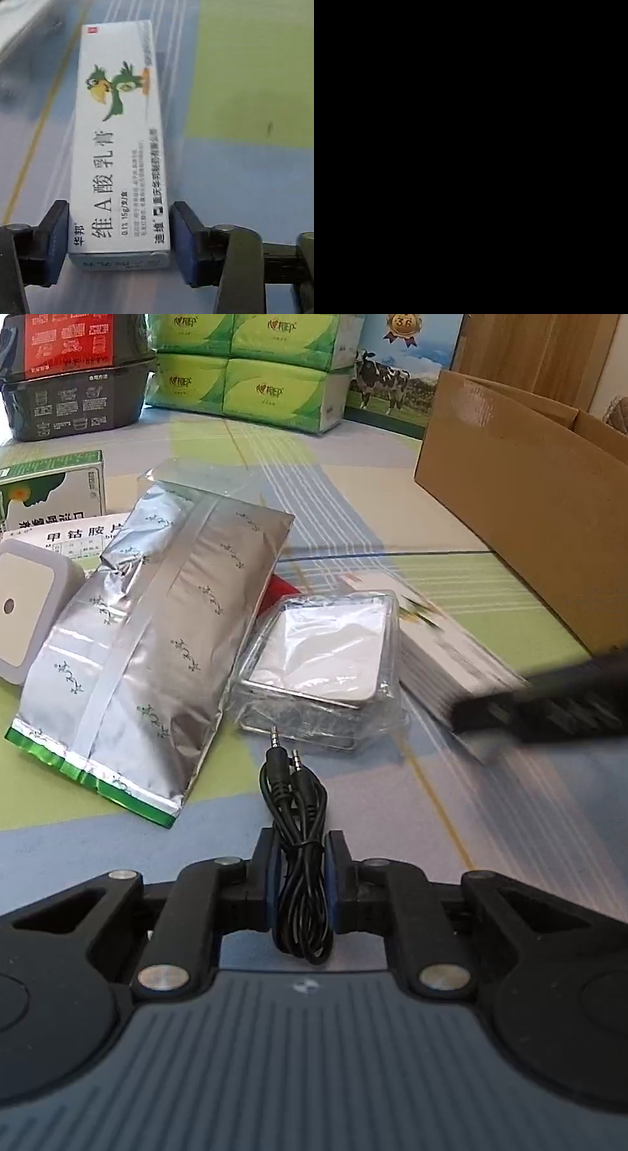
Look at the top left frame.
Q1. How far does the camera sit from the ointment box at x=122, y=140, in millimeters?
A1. 151 millimeters

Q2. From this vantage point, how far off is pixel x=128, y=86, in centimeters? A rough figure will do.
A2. 16 centimeters

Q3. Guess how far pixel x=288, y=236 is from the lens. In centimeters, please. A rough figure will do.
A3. 17 centimeters

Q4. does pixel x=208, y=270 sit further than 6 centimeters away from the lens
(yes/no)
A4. Yes

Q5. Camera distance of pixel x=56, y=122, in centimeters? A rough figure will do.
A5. 21 centimeters

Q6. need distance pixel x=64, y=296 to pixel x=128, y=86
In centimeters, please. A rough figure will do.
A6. 9 centimeters

